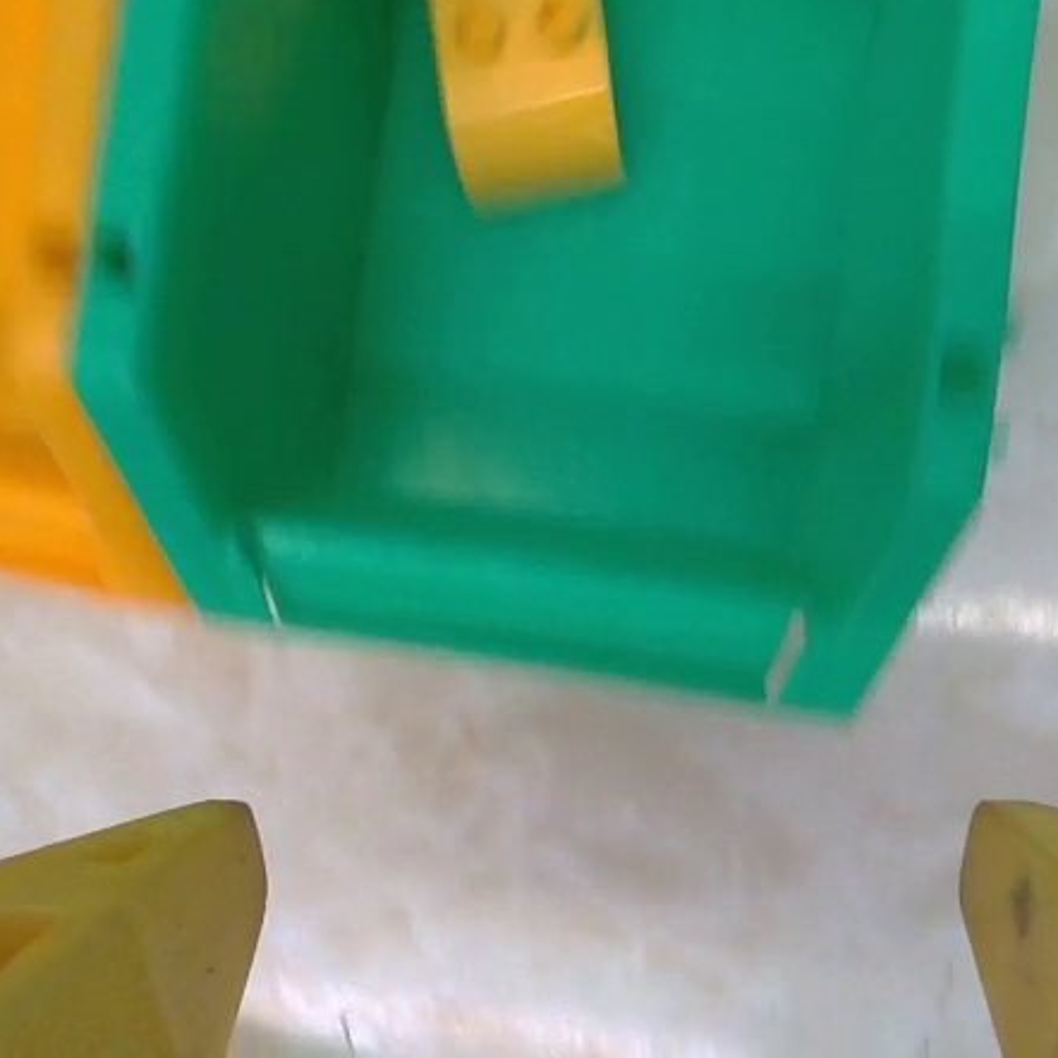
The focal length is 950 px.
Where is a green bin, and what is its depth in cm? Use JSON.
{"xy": [652, 429], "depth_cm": 19.6}
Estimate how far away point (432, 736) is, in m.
0.20
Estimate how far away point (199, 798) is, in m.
0.21
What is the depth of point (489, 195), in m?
0.19
